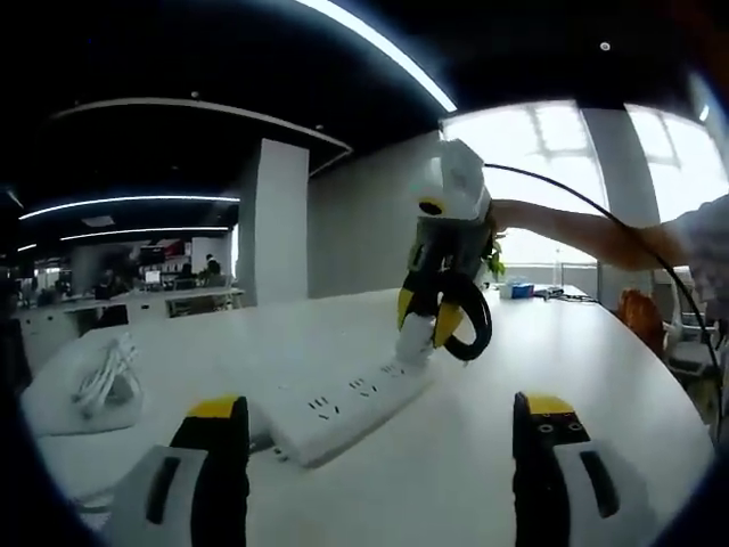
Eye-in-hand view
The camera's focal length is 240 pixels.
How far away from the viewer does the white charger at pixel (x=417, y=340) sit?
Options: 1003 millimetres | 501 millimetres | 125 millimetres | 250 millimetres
250 millimetres

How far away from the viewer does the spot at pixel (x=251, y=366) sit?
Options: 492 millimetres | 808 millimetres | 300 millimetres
300 millimetres

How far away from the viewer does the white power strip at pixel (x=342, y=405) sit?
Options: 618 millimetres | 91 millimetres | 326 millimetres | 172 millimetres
172 millimetres

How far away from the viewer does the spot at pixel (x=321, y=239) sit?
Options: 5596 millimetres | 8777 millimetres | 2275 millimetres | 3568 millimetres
3568 millimetres

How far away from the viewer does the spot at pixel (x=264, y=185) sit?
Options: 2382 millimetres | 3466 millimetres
2382 millimetres

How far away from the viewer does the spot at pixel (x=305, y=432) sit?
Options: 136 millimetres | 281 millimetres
136 millimetres

